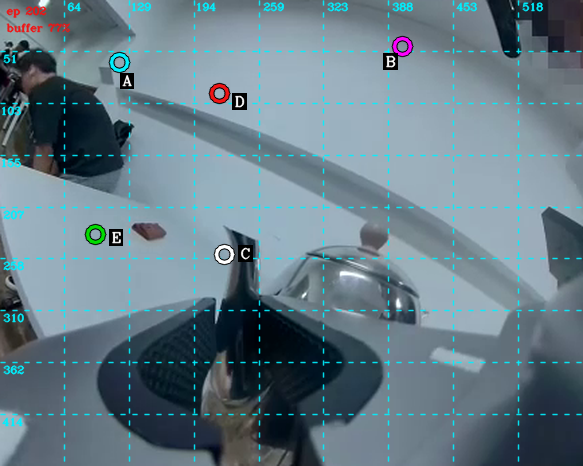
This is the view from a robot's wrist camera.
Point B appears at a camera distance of 105.6 cm.
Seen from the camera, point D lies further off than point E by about 76.4 cm.
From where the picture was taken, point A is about 116.8 cm away.
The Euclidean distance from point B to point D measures 138.0 cm.
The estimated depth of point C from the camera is 109.6 cm.
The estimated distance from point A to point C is 236.3 cm.
